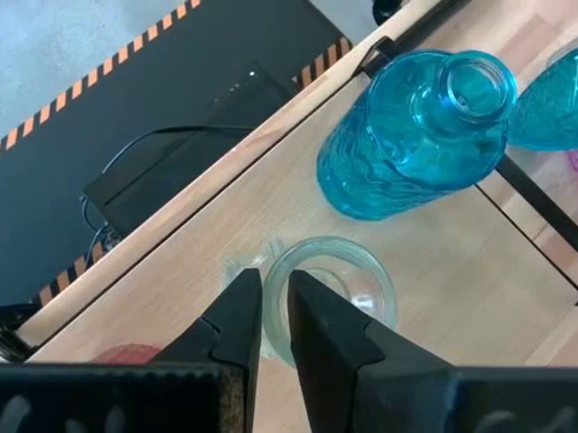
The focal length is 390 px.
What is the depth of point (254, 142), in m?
0.388
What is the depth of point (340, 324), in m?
0.073
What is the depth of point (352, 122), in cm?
17.8
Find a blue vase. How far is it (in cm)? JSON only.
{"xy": [413, 146], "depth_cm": 15.0}
